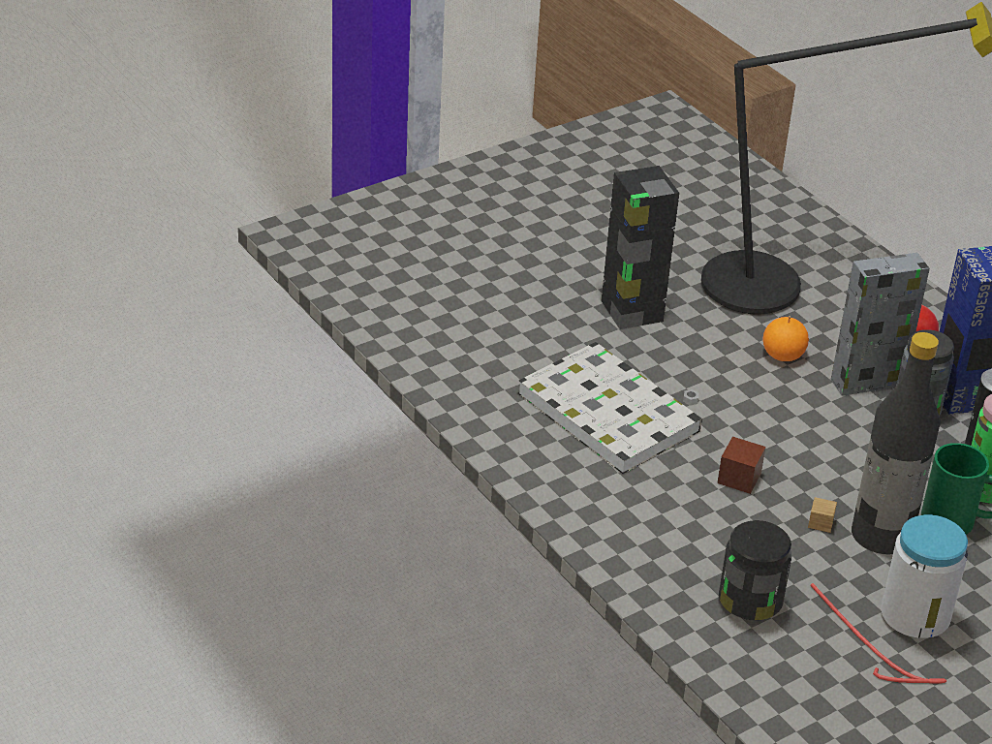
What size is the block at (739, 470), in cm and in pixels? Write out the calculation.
Physical span ~ 6.1 cm
Edge pixels: (734, 487), (748, 441)
Span in the image = sqrt((748 - 734)**2 + (487 - 441)**2) = 48 px
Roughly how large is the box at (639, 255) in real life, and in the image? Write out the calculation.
Physical span ~ 22.7 cm
Edge pixels: (632, 327), (648, 168)
Span in the image = sqrt((648 - 632)**2 + (327 - 168)**2) = 160 px
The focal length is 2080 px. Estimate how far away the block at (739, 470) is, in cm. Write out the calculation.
Distance = focal length * physical span / span in the image = 2080 * 6.1 / 48 = 264.3 cm
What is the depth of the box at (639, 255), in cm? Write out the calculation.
Distance = focal length * physical span / span in the image = 2080 * 22.7 / 160 = 295.1 cm
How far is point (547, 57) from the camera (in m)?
4.73
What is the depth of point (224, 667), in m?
3.46
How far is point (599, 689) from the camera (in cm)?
346.0
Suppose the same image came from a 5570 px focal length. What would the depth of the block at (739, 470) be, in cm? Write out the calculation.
Distance = focal length * physical span / span in the image = 5570 * 6.1 / 48 = 707.9 cm
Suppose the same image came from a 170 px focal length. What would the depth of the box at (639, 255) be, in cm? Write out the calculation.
Distance = focal length * physical span / span in the image = 170 * 22.7 / 160 = 24.1 cm
